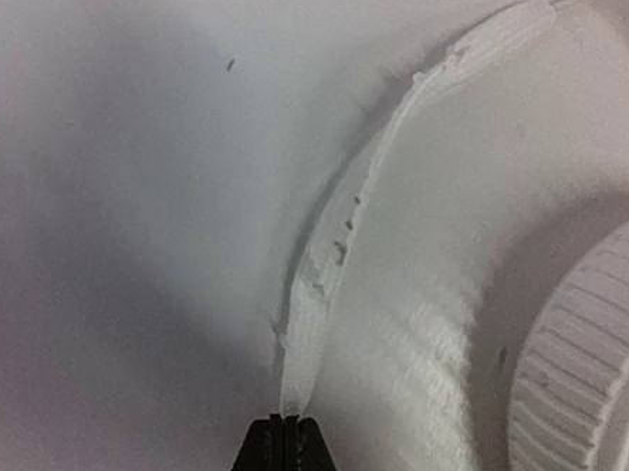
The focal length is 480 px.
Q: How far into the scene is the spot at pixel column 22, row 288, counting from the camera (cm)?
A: The camera is 9.9 cm from the spot at pixel column 22, row 288.
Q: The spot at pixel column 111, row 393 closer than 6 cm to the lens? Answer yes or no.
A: No.
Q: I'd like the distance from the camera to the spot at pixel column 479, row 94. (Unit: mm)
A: The depth is 99 mm.
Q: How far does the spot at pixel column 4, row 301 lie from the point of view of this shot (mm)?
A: The depth is 99 mm.
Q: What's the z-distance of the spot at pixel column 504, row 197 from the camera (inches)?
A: I'd estimate 3.9 in.
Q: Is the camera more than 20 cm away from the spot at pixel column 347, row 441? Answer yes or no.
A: No.
